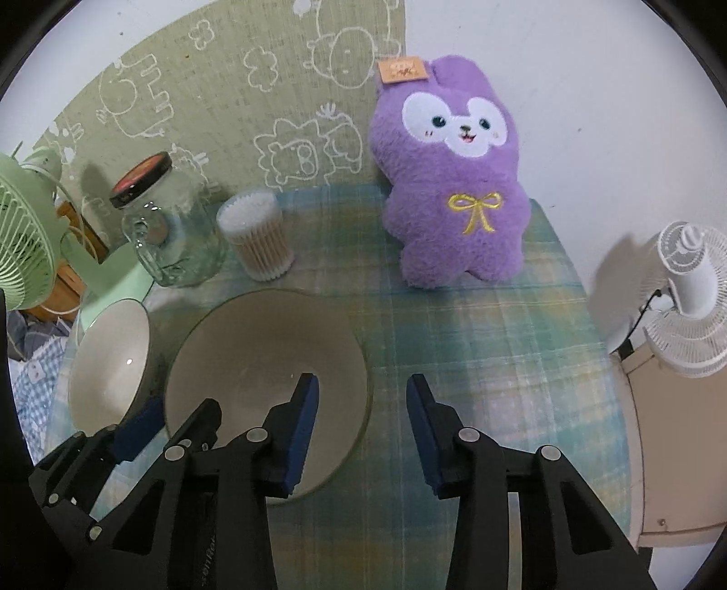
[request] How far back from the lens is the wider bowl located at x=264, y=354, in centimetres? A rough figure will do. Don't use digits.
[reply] Seventeen centimetres
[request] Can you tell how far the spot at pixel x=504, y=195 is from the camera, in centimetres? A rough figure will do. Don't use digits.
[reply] Nineteen centimetres
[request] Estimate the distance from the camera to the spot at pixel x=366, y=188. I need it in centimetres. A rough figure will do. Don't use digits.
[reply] Thirty-one centimetres
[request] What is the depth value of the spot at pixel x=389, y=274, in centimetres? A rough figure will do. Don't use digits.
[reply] Twenty-five centimetres
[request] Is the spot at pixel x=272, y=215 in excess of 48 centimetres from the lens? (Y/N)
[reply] N
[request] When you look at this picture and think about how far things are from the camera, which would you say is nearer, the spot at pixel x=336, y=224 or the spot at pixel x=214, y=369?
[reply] The spot at pixel x=214, y=369
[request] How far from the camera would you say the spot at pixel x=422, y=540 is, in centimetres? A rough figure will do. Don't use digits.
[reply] Fourteen centimetres
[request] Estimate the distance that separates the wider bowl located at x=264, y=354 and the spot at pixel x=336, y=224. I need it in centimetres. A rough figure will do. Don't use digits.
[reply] Eighteen centimetres
